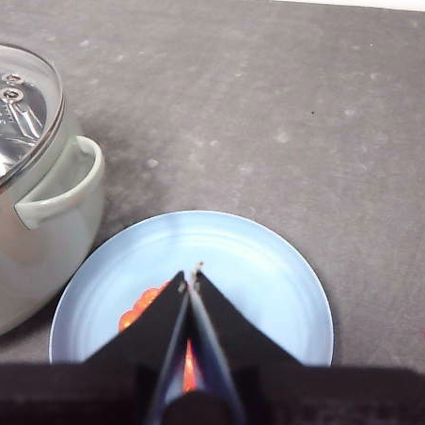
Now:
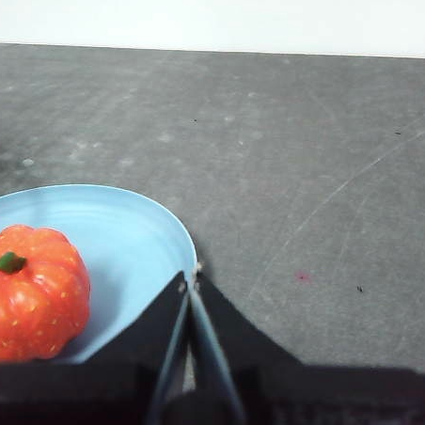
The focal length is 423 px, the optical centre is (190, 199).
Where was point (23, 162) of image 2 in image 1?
[148, 162]
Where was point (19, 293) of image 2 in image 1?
[190, 363]
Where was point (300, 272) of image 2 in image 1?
out of view
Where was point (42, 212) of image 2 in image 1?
[177, 234]
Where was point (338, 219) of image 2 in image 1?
out of view
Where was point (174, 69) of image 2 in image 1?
[285, 32]
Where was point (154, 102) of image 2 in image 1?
[267, 84]
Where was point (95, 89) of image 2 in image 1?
[204, 62]
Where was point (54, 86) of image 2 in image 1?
[162, 55]
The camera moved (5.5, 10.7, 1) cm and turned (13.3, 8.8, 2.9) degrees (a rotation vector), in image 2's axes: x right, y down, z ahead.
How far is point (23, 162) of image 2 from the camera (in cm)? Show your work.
Same point in image 1: (148, 162)
Lens distortion: small
Corrected for the turn = (148, 162) rotated by (-13.3, -8.8, -2.9) degrees = (81, 265)
Shift in y = 265 - 162 = 103 px
Pixels from centre = 265 - 199 = 66 px
Depth = (focal length × move down - pixels from centre × move ahead) / shift = (423 × 10.7 - 66 × 1) / 103 = (4526.1 - 66) / 103 = 4460.1 / 103 = 43.3 cm
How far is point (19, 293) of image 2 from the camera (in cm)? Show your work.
Same point in image 1: (190, 363)
Lens distortion: small
Corrected for the turn = (190, 363) rotated by (-13.3, -8.8, -2.9) degrees = (132, 494)
Shift in y = 494 - 293 = 201 px
Pixels from centre = 494 - 199 = 295 px
Depth = (focal length × move down - pixels from centre × move ahead) / shift = (423 × 10.7 - 295 × 1) / 201 = (4526.1 - 295) / 201 = 4231.1 / 201 = 21.1 cm
